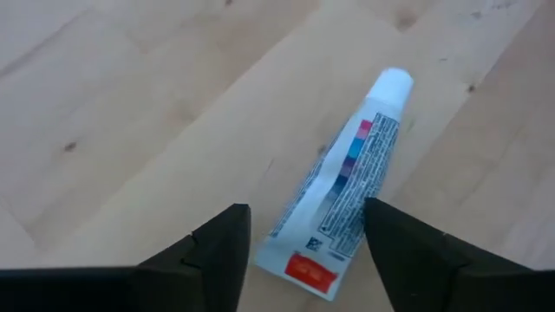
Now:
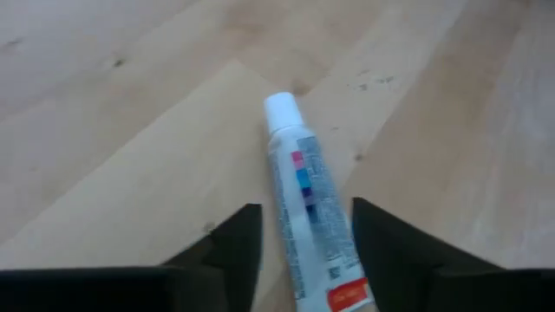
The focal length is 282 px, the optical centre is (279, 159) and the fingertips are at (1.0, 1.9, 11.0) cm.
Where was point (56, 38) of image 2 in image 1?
out of view
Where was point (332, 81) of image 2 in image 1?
[441, 11]
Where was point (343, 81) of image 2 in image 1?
[454, 10]
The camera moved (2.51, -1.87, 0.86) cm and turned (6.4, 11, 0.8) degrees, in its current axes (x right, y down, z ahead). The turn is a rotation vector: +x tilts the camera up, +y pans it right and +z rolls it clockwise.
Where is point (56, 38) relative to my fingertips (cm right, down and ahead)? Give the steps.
Match in image 1: out of view, so can't triangulate
Depth ≈ 14.9 cm
Right of the camera ≈ -12.0 cm
Down from the camera ≈ -6.5 cm
From the fingertips = (right, down, depth) - fingertips = (-12.0, -6.5, 14.9) - (1.0, 1.9, 11.0) = (-13.0, -8.4, 3.9) cm
Would the fingertips close on that exact spot? no
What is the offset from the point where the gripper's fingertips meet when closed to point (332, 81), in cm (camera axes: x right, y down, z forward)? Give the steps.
Match in image 1: (441, 11)
Lens distortion: small
With the camera's turn undone = (441, 11) rotated by (-6.4, -11, -0.8) degrees = (368, 58)
Shift in x = 368 - 332 = 36 px
Pixels from centre = 368 - 279 = 89 px
Depth = (focal length · move right - pixels from centre · move ahead) / shift = (282 · 2.51 - 89 · 0.86) / 36 = (707.82 - 76.54) / 36 = 631.28 / 36 = 17.5 cm
Right of the camera = (x - centre x) · depth / focal length = (332 - 279) · 17.5 / 282 = 3.3 cm
Down from the camera = (y - centre y) · depth / focal length = (81 - 159) · 17.5 / 282 = -4.8 cm
From the fingertips = (right, down, depth) - fingertips = (3.3, -4.8, 17.5) - (1.0, 1.9, 11.0) = (2.3, -6.7, 6.5) cm
Would the fingertips close on that exact spot? no
